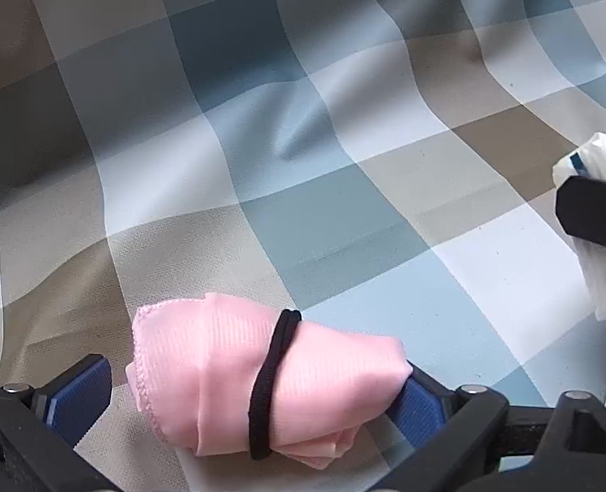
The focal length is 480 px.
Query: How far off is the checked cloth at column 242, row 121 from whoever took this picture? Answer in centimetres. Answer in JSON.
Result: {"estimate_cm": 24}
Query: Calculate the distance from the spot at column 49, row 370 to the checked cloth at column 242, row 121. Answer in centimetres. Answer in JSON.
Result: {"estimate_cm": 15}
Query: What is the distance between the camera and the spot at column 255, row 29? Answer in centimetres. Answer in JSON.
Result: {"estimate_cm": 25}
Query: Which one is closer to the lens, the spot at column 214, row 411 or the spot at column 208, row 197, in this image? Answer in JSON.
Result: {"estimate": "spot at column 214, row 411"}
